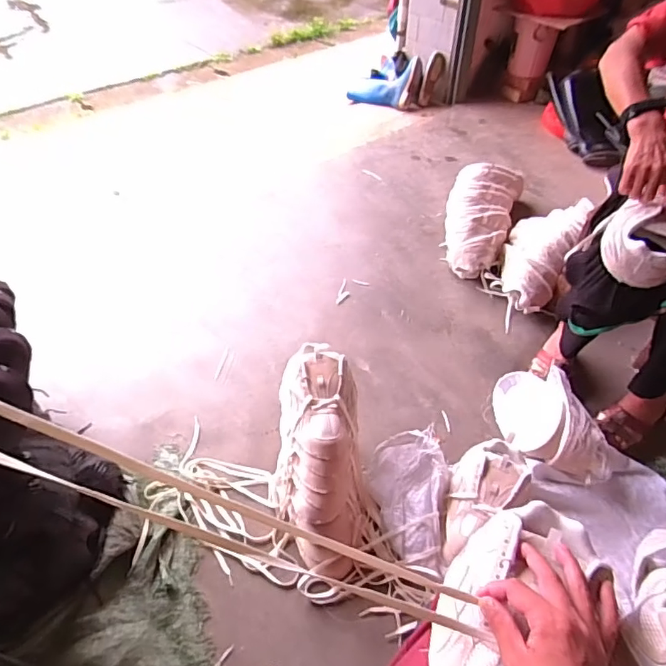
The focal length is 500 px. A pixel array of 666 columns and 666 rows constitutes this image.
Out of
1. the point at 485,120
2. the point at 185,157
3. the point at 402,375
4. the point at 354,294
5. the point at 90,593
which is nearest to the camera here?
the point at 90,593

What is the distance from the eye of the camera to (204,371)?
4.210 ft

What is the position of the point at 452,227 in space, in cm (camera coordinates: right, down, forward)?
(37.3, -33.0, 156.6)

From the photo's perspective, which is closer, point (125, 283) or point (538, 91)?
point (125, 283)

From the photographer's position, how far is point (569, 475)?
3.435 ft

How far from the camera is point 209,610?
89.5 cm

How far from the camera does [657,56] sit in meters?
0.936

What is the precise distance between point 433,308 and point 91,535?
3.355 ft

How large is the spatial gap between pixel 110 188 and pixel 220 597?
1.562 meters

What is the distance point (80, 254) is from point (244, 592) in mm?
1205

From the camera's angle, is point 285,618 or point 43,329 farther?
point 43,329

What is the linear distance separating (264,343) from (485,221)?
76.7cm

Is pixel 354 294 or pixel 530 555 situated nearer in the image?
pixel 530 555

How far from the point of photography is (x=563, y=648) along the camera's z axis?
373 mm

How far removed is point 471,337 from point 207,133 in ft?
5.177

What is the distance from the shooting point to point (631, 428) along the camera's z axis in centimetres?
114.9

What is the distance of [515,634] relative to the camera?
40.9cm

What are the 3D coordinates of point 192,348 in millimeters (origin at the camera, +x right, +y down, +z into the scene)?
(-376, 41, 1345)

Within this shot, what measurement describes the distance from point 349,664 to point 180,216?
1.453 m

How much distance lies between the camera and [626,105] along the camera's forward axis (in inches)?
35.08

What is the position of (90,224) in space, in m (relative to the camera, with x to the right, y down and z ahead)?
(-0.840, -0.377, 1.739)

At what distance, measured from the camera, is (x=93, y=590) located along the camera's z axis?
896 millimetres

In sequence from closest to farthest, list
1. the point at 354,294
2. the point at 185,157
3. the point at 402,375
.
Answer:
the point at 402,375 < the point at 354,294 < the point at 185,157
